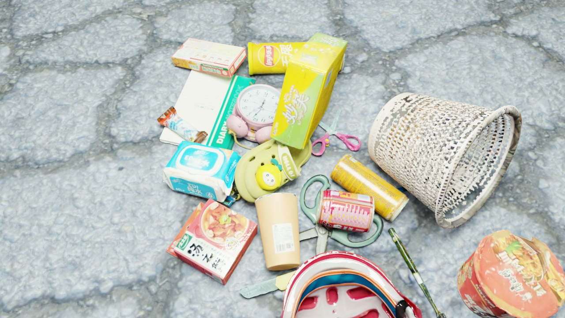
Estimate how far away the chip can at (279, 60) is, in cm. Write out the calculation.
Edges: (248, 42), (305, 42)
Physical size parallel to the image plane ≈ 13.0 cm
Size in the image = 305 − 248 = 57 px
Focal length ≈ 410 px
Distance from the camera = focal length × physical size / size in the image = 410 × 13.0 / 57 = 93.5 cm
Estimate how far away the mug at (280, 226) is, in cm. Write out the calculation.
Edges: (274, 192), (287, 269)
Physical size parallel to the image plane ≈ 13.7 cm
Size in the image = √((287 − 274)² + (269 − 192)²) = 78 px
Distance from the camera = focal length × physical size / size in the image = 410 × 13.7 / 78 = 72.0 cm
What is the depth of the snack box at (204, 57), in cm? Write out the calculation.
Edges: (175, 51), (241, 63)
Physical size parallel to the image plane ≈ 15.1 cm
Size in the image = √((241 − 175)² + (63 − 51)²) = 67 px
Distance from the camera = focal length × physical size / size in the image = 410 × 15.1 / 67 = 92.4 cm
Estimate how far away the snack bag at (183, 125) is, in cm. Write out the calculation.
Edges: (164, 113), (201, 142)
Physical size parallel to the image plane ≈ 9.7 cm
Size in the image = √((201 − 164)² + (142 − 113)²) = 47 px
Distance from the camera = focal length × physical size / size in the image = 410 × 9.7 / 47 = 84.6 cm
